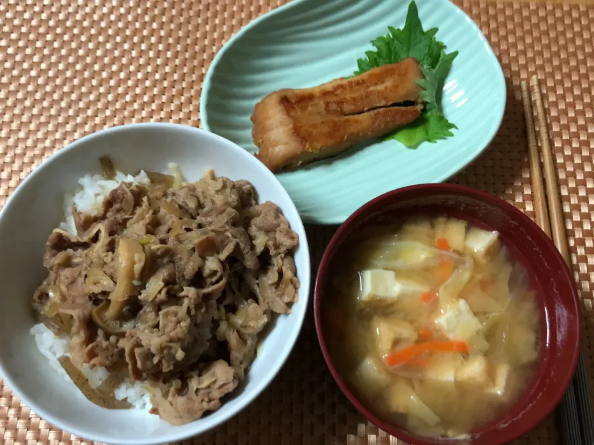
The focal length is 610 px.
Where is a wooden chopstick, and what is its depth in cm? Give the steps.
Position in the image: (551, 179)
Edge pixels: (534, 75), (570, 268)
Size in pixels = √((570 − 534)² + (268 − 75)²) = 196 px
Physical size ≈ 10.5 cm
Depth = focal length × physical size / size in pixels = 610 × 10.5 / 196 = 32.7 cm
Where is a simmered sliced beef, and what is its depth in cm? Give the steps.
Position in the image: (172, 286)
Edge pixels: (46, 321), (296, 243)
Size in pixels = √((296 − 46)² + (321 − 243)²) = 262 px
Physical size ≈ 10.9 cm
Depth = focal length × physical size / size in pixels = 610 × 10.9 / 262 = 25.4 cm
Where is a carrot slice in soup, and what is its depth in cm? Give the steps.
Position in the image: (423, 348)
Edge pixels: (385, 358), (465, 342)
Size in pixels = √((465 − 385)² + (358 − 342)²) = 82 px
Physical size ≈ 3.6 cm
Depth = focal length × physical size / size in pixels = 610 × 3.6 / 82 = 26.8 cm
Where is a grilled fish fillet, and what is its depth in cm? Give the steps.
Position in the image: (335, 115)
Edge pixels: (255, 142), (419, 86)
Size in pixels = √((419 − 255)² + (142 − 86)²) = 173 px
Physical size ≈ 9.5 cm
Depth = focal length × physical size / size in pixels = 610 × 9.5 / 173 = 33.5 cm
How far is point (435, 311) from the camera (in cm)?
27.3
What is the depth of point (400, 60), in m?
0.354
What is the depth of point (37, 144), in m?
0.339
